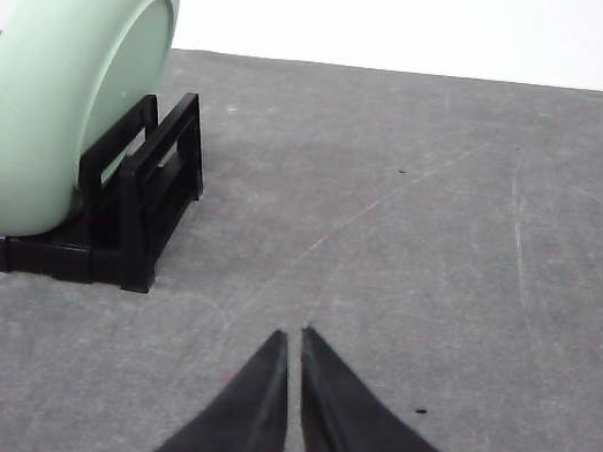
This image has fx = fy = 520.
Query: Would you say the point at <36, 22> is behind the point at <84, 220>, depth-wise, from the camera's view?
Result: No
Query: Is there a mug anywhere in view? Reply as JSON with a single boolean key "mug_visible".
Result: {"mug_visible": false}
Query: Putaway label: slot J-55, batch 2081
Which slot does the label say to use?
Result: Slot J-55
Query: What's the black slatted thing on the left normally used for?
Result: Holding dishes upright
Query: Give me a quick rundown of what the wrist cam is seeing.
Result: A scuffed gray surface fills most of the view, with a plain white background behind it. At the left edge, pale green rounded dishware stands on its side in a black rack. Dark gripper fingers poke in at the bottom center.
